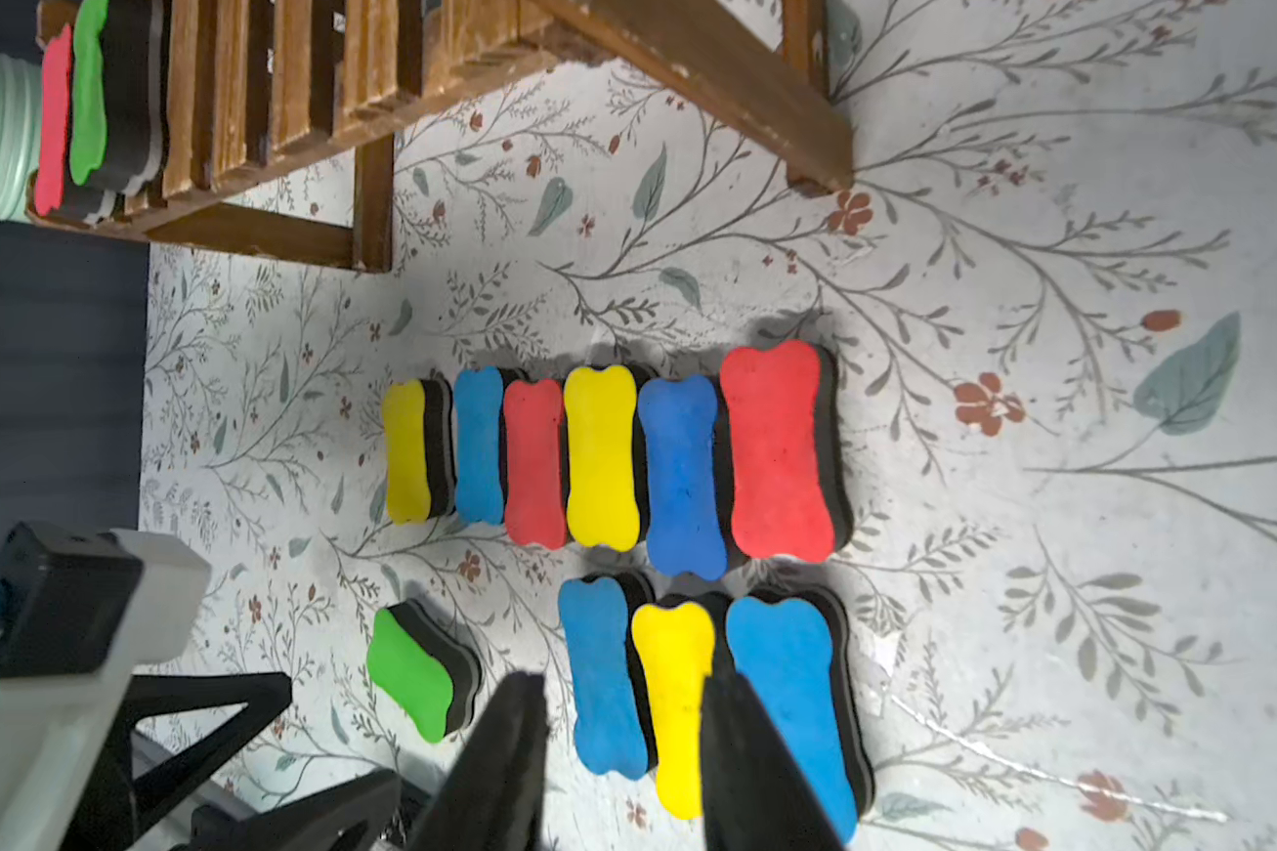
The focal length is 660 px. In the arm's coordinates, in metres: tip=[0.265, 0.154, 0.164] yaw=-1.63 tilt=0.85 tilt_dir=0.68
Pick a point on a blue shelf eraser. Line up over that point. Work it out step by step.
Blue shelf eraser: pixel (478, 385)
Spot straight below the gripper: (920, 545)
Gap right in the image ≈ -0.200 m
Gap up in the image ≈ 0.054 m
Image right, in the arm's axes = (cos(yaw), sin(yaw)) = (cos(-1.63), sin(-1.63)) = (-0.059, -0.998)
Image up, in the arm's axes = (-sin(yaw), cos(yaw)) = (0.998, -0.059)
Move = gap right × image right + gap up × image up = -0.200 × (-0.059, -0.998) + 0.054 × (0.998, -0.059) = (0.066, 0.196) m
Goal = tip + move = (0.265, 0.154) + (0.066, 0.196) = (0.331, 0.350) m
Length of the move = √(0.066² + 0.196²) = 0.207 m
Lined up before the move (within 0.02 m)? 0.207 ≥ 0.02, so no
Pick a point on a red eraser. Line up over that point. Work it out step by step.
Red eraser: pixel (790, 520)
Spot straight below the gripper: (920, 545)
Gap right in the image ≈ -0.036 m
Gap up in the image ≈ 0.007 m
Image right, in the arm's axes = (cos(yaw), sin(yaw)) = (cos(-1.63), sin(-1.63)) = (-0.059, -0.998)
Image up, in the arm's axes = (-sin(yaw), cos(yaw)) = (0.998, -0.059)
Move = gap right × image right + gap up × image up = -0.036 × (-0.059, -0.998) + 0.007 × (0.998, -0.059) = (0.009, 0.036) m
Goal = tip + move = (0.265, 0.154) + (0.009, 0.036) = (0.274, 0.190) m
Length of the move = √(0.009² + 0.036²) = 0.037 m
Lined up before the move (within 0.02 m)? 0.037 ≥ 0.02, so no
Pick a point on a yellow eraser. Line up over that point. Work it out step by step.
Yellow eraser: pixel (673, 633)
Spot straight below the gripper: (920, 545)
Gap right in the image ≈ -0.085 m
Gap up in the image ≈ -0.036 m
Image right, in the arm's axes = (cos(yaw), sin(yaw)) = (cos(-1.63), sin(-1.63)) = (-0.059, -0.998)
Image up, in the arm's axes = (-sin(yaw), cos(yaw)) = (0.998, -0.059)
Move = gap right × image right + gap up × image up = -0.085 × (-0.059, -0.998) + (-0.036) × (0.998, -0.059) = (-0.031, 0.087) m
Goal = tip + move = (0.265, 0.154) + (-0.031, 0.087) = (0.234, 0.241) m
Length of the move = √((-0.031)² + 0.087²) = 0.092 m
Lined up before the move (within 0.02 m)? 0.092 ≥ 0.02, so no
